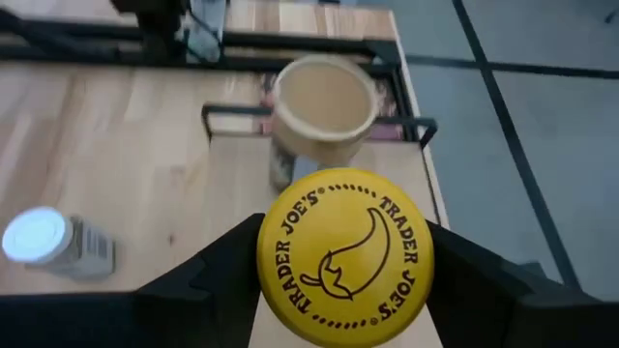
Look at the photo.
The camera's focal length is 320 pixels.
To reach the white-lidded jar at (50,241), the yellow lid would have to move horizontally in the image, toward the left.
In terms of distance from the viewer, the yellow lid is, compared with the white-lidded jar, closer.
